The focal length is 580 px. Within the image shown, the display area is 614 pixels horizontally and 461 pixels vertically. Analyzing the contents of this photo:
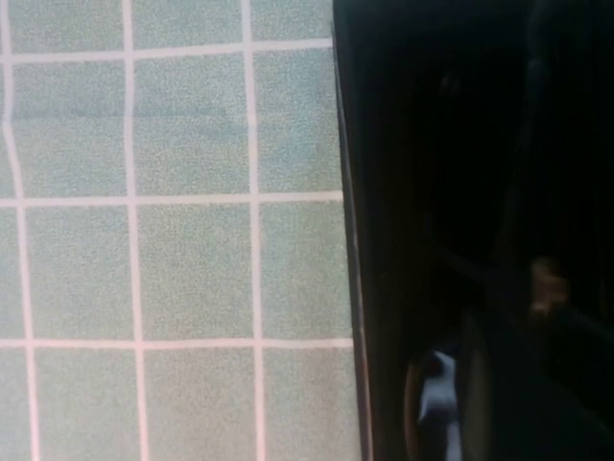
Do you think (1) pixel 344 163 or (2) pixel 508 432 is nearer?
(2) pixel 508 432

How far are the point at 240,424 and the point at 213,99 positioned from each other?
0.108m

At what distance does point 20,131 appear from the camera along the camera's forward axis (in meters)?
0.198

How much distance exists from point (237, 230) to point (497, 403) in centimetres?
12.5

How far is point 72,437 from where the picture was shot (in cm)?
20.0

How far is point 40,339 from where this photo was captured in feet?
0.656

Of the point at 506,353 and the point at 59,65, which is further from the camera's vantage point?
the point at 59,65

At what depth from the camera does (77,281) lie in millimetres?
198

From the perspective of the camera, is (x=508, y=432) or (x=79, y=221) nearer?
(x=508, y=432)

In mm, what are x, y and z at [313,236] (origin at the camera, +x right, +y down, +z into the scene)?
(5, 0, 189)

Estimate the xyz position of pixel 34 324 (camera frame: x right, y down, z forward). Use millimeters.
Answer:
(-91, 30, 200)

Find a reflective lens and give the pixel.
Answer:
(436, 404)

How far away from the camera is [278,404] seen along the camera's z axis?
0.192 meters

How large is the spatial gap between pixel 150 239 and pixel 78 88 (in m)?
0.056

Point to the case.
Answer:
(384, 192)

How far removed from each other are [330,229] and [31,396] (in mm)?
118

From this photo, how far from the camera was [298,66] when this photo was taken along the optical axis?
0.188 m

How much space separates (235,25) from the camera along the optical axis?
0.190 meters

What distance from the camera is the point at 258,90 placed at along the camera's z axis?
189 millimetres
